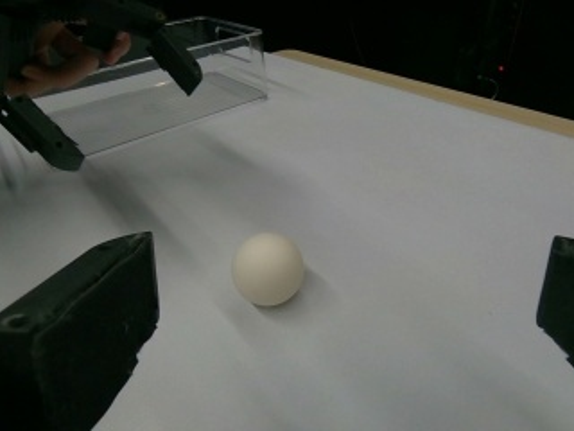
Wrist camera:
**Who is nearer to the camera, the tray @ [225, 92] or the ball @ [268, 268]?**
ball

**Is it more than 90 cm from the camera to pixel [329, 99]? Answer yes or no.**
No

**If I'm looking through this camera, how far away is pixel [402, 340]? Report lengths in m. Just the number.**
0.198

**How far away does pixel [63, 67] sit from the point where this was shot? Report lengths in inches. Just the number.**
10.7

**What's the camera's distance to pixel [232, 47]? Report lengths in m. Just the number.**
0.422

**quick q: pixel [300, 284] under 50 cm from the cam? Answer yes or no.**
Yes

